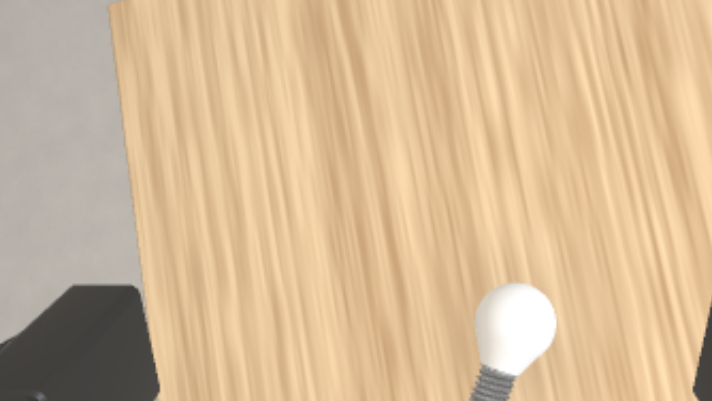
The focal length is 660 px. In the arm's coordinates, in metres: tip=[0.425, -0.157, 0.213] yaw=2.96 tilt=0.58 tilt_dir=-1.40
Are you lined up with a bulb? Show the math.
Bulb: pixel (510, 340)
Spot straight below the gripper: (506, 339)
Offset right in the image: about 0.002 m
Offset up in the image: about 0.000 m
Image right, in the arm's axes = (cos(yaw), sin(yaw)) = (cos(2.96), sin(2.96)) = (-0.984, 0.181)
Image up, in the arm's axes = (-sin(yaw), cos(yaw)) = (-0.181, -0.984)
Move = offset right * image right + offset up * image up = 0.002 * (-0.984, 0.181) + 0.000 * (-0.181, -0.984) = (-0.002, 0.000) m
Goal = tip + move = (0.425, -0.157) + (-0.002, 0.000) = (0.423, -0.157) m
Length of the move = sqrt((-0.002)^2 + 0.000^2) = 0.002 m
Lined up (within 0.02 m)? 0.002 < 0.02, so yes
